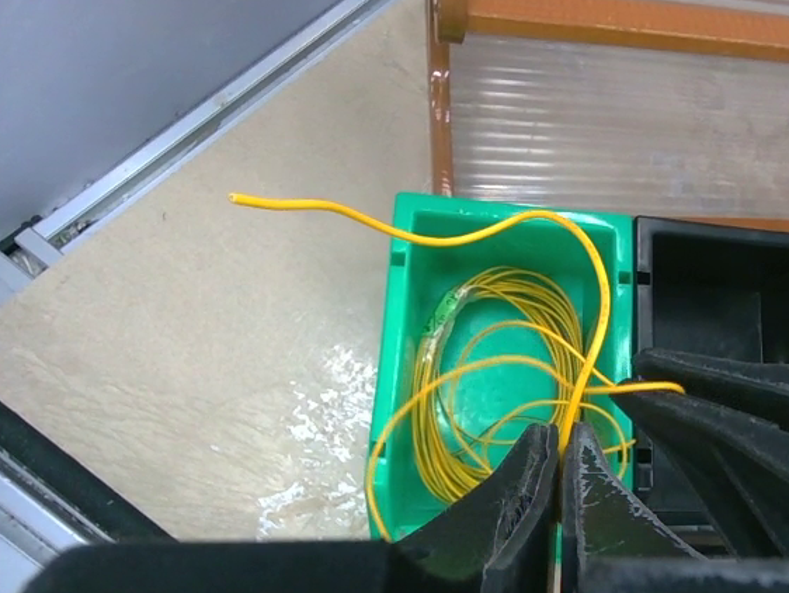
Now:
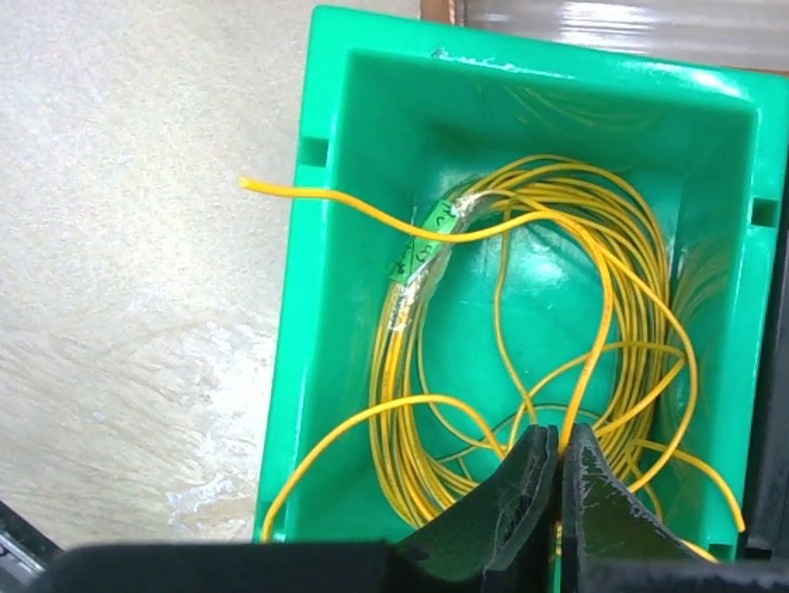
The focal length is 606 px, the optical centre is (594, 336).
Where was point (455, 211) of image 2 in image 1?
[457, 296]
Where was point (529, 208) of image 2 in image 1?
[497, 295]
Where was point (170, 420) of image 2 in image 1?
[263, 447]
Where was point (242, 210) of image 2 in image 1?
[314, 310]
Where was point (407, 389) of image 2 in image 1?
[433, 400]
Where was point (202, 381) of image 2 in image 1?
[285, 419]
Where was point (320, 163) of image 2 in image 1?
[401, 265]
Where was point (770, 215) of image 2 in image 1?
[627, 279]
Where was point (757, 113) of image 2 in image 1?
[615, 232]
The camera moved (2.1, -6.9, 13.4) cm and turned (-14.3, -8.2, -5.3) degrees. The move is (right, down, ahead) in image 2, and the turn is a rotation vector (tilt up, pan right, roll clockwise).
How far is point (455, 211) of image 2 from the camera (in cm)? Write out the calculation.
Match in image 1: (457, 296)
Lens distortion: small
Without the rotation = (457, 296) rotated by (14.3, 8.2, 5.3) degrees = (553, 132)
Disparity in x = 553 − 455 = 98 px
Pixels from centre = 553 − 594 = -41 px
Depth = (focal length × move right − pixels from centre × move ahead) ÷ disparity = (606 × 2.1 − (-41) × 13.4) ÷ 98 = (1272.6 − (-549.4)) ÷ 98 = 1822 ÷ 98 = 18.6 cm
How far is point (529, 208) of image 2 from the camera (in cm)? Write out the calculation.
Match in image 1: (497, 295)
Lens distortion: small
Without the rotation = (497, 295) rotated by (14.3, 8.2, 5.3) degrees = (594, 133)
Disparity in y = 133 − 208 = -75 px
Pixels from centre = 133 − 336 = -203 px
Depth = (focal length × move down − pixels from centre × move ahead) ÷ disparity = (606 × (-6.9) − (-203) × 13.4) ÷ (-75) = (-4181.4 − (-2720.2)) ÷ (-75) = -1461.2 ÷ (-75) = 19.5 cm
